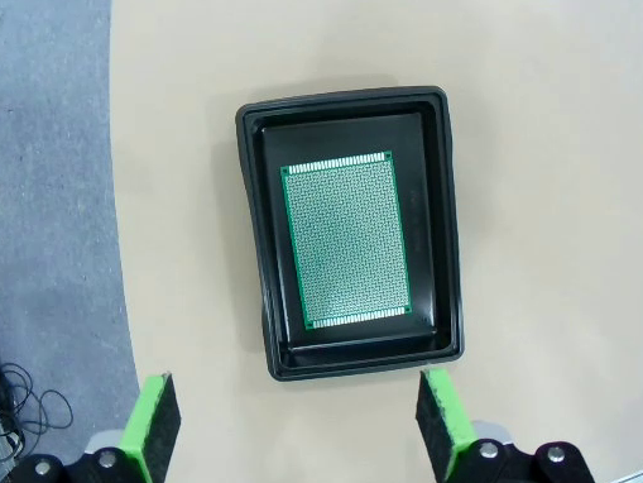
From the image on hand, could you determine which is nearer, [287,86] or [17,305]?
[287,86]

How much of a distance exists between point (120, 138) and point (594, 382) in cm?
45.3

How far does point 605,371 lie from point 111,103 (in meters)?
0.479

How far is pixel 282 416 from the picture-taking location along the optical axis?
1.129 ft

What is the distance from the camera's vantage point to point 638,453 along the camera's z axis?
1.213 ft

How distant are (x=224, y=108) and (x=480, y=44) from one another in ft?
0.654

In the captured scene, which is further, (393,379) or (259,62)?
(393,379)

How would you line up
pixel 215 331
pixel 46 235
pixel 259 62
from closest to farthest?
pixel 259 62 < pixel 215 331 < pixel 46 235

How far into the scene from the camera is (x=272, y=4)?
0.302 meters

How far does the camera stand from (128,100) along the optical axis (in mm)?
307

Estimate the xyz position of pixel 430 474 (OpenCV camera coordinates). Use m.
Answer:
(0.098, 0.204, 0.358)

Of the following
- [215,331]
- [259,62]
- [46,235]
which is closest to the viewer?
[259,62]

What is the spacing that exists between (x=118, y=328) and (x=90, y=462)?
4.125 feet

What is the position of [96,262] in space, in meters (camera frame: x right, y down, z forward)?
(-0.634, 0.059, 1.180)

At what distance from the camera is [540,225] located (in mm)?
332

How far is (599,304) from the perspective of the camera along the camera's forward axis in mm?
343

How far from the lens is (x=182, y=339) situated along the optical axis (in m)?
0.332

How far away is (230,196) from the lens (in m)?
0.320

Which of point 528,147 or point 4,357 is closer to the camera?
point 528,147

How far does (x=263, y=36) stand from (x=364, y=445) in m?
0.330

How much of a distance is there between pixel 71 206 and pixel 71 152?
6.11 inches

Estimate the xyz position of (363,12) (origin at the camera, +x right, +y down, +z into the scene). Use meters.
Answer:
(0.032, -0.168, 0.306)

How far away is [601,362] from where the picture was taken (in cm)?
35.1
